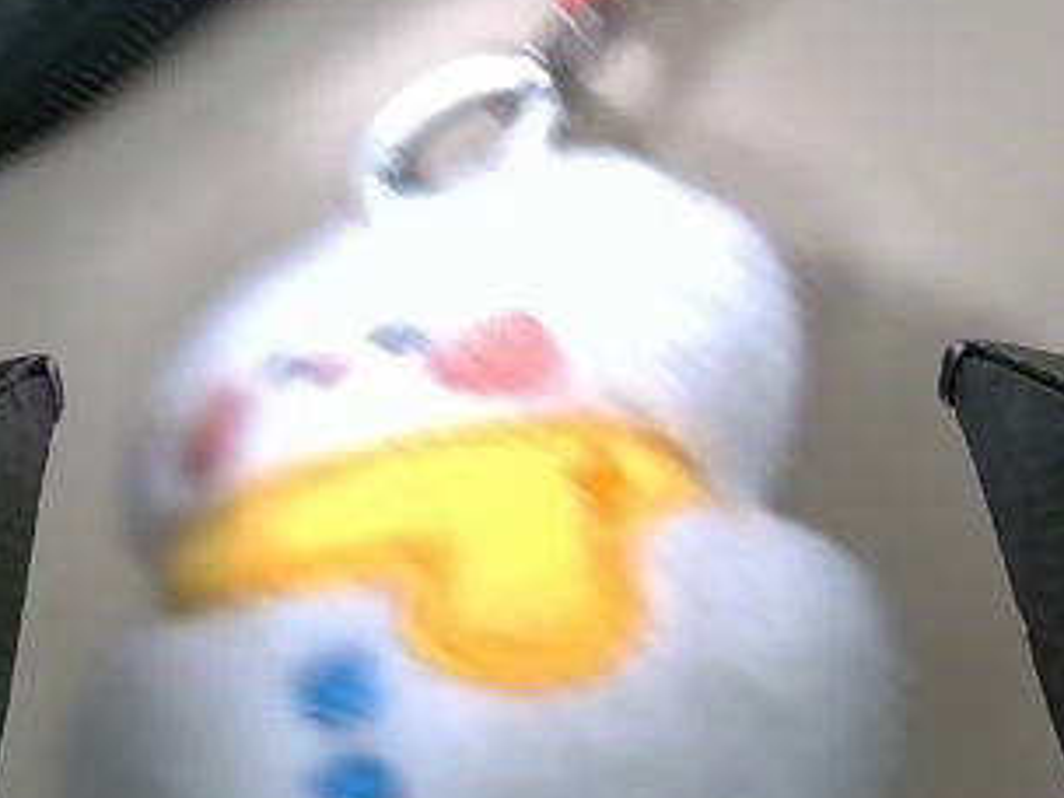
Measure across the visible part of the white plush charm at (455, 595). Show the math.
Physical span ~ 5.7 cm
Endpoints: (140, 520), (895, 700)
Span in pixels = sqrt((895 - 140)**2 + (700 - 520)**2) = 776 px
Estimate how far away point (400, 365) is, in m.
0.102
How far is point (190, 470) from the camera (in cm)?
10.7
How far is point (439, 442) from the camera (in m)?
0.096
